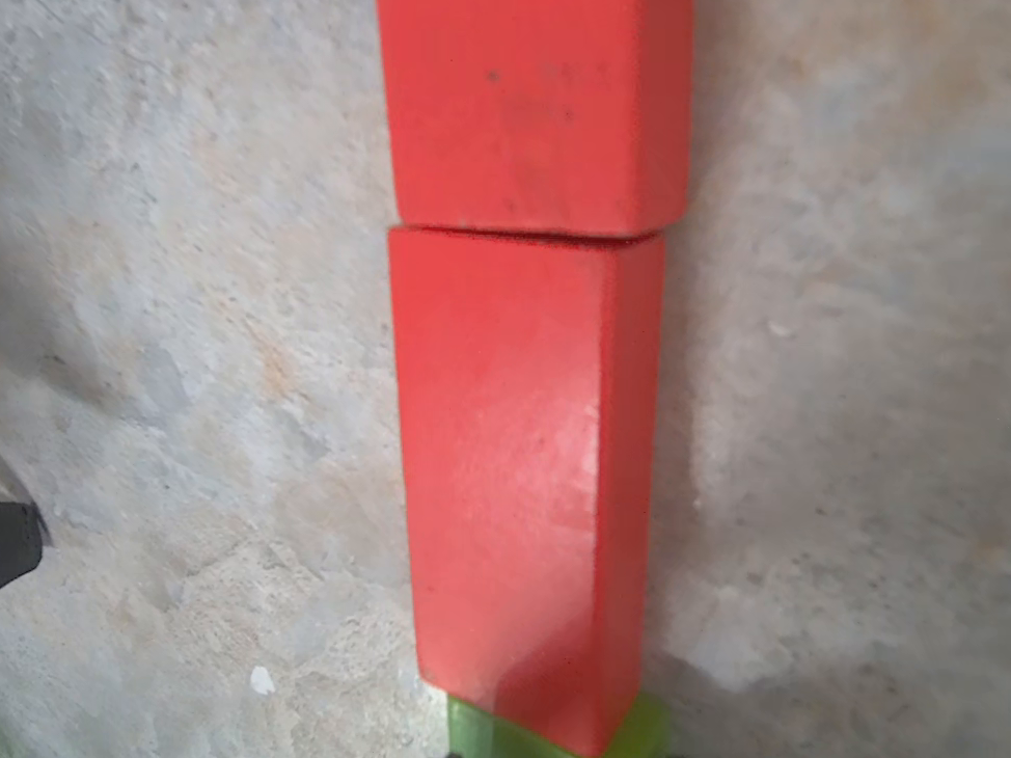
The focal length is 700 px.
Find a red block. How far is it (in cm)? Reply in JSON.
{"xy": [523, 320], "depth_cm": 7.3}
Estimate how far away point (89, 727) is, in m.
0.225
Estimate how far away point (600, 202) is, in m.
0.065
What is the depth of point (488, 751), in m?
0.098
